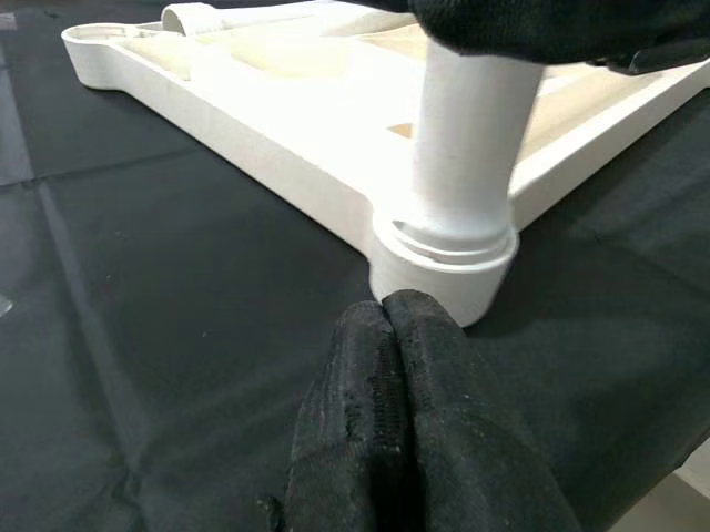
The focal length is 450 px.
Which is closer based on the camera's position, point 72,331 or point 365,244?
point 72,331

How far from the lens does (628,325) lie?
0.184m

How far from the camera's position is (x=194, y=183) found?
0.245 m

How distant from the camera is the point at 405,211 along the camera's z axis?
0.518 feet

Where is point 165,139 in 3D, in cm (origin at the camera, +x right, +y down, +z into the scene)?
(-12.2, -8.1, 28.3)

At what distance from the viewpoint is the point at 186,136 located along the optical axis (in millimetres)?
288

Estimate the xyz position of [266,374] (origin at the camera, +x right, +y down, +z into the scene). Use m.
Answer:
(-0.032, 0.036, 0.154)

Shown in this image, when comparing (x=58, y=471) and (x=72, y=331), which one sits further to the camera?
(x=72, y=331)

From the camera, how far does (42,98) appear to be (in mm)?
313

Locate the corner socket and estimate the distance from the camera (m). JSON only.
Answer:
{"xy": [444, 267], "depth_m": 0.154}

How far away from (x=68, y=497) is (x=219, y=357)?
0.056 metres

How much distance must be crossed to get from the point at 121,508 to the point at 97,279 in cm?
9.7

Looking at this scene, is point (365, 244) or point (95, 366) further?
point (365, 244)

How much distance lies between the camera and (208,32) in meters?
0.348

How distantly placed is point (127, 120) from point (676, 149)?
38.2cm

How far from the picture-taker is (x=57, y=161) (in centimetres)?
25.0

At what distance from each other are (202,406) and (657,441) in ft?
0.481

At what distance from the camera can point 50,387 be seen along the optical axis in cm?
14.1
